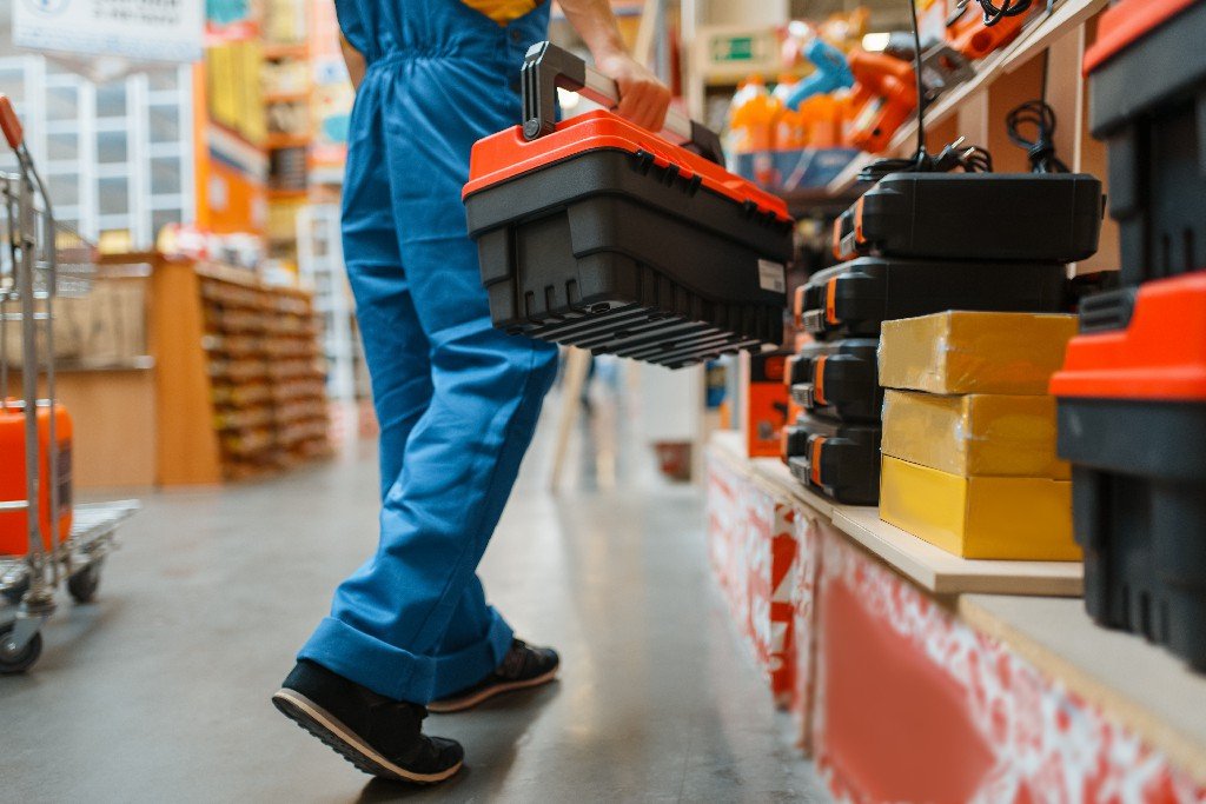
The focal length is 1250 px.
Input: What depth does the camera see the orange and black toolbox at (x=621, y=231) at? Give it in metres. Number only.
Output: 1.55
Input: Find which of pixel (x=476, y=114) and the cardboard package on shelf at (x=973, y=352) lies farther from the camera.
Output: pixel (x=476, y=114)
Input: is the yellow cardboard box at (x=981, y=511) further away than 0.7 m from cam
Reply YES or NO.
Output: YES.
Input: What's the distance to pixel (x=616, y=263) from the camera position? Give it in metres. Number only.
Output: 1.55
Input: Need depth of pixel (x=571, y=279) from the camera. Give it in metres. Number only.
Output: 1.59
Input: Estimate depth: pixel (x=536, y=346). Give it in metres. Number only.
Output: 1.77
